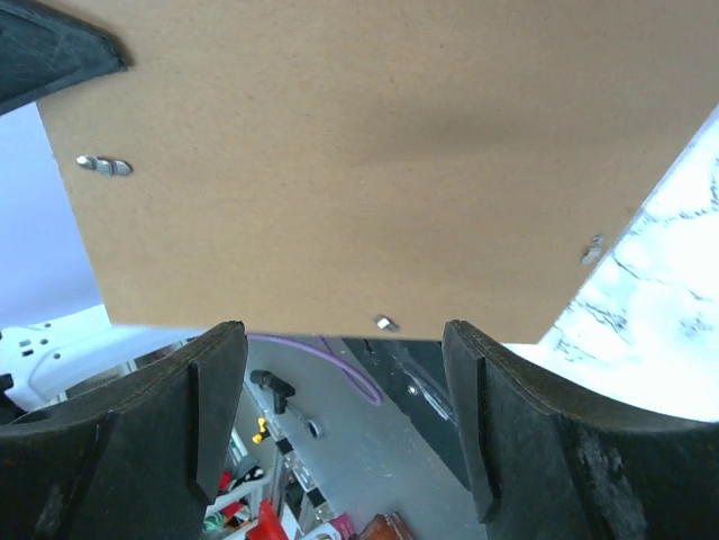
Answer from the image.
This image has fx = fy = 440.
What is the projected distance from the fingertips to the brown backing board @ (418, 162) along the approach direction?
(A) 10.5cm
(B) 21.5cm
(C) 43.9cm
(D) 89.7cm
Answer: A
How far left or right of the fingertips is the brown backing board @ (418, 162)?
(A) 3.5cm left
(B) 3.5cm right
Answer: B
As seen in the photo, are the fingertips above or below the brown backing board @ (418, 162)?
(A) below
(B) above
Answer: A
